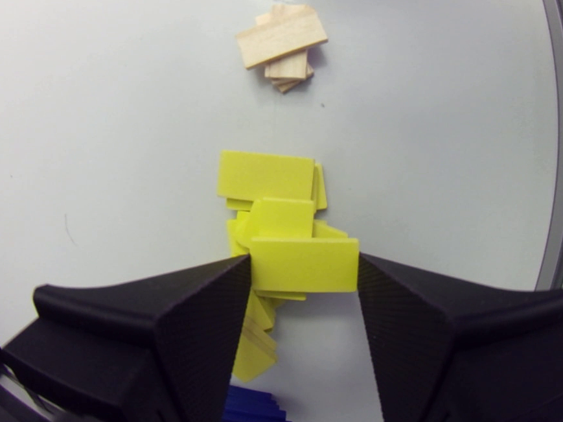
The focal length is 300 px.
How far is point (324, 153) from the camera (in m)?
0.14
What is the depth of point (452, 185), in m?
0.14
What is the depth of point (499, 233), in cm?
13.6
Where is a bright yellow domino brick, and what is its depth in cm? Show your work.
Position in the image: (258, 175)
Opposite edges: (218, 173), (312, 182)
Size in pixels = √((312 - 218)² + (182 - 173)²) = 94 px
Real size ≈ 4.2 cm
Distance = focal length · real size / size in pixels = 300 · 4.2 / 94 = 13.4 cm
